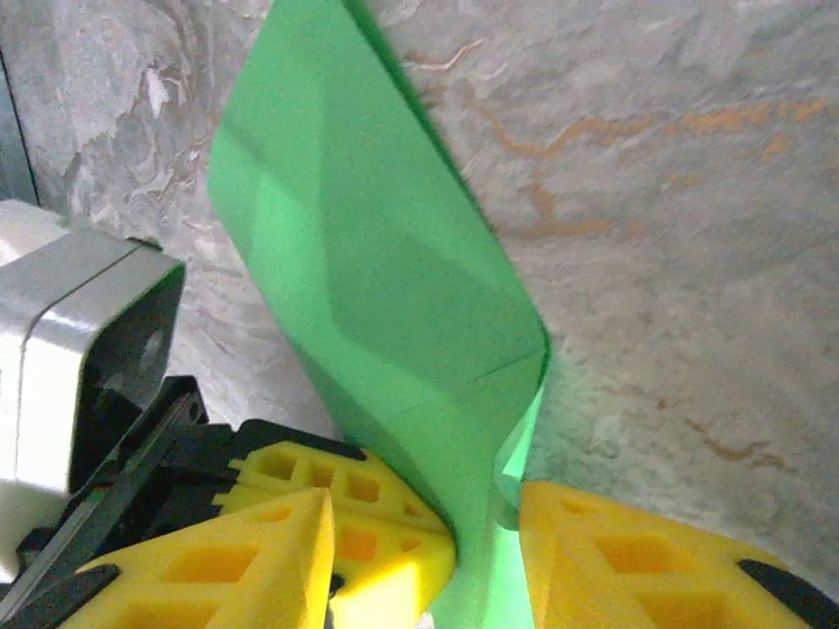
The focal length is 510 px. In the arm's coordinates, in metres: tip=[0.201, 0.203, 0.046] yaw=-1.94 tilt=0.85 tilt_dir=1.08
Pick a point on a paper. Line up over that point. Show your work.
Paper: pixel (380, 249)
Spot straight below the gripper: (533, 440)
Offset right in the image ≈ -0.049 m
Offset up in the image ≈ 0.036 m
Image right, in the arm's axes = (cos(yaw), sin(yaw)) = (cos(-1.94), sin(-1.94)) = (-0.361, -0.933)
Image up, in the arm's axes = (-sin(yaw), cos(yaw)) = (0.933, -0.361)
Move = offset right * image right + offset up * image up = -0.049 * (-0.361, -0.933) + 0.036 * (0.933, -0.361) = (0.051, 0.033) m
New position = tip + move = (0.201, 0.203) + (0.051, 0.033) = (0.252, 0.236) m
Distance to move = sqrt(0.051^2 + 0.033^2) = 0.061 m
Lined up before the move (within 0.02 m)? 0.061 >= 0.02, so no
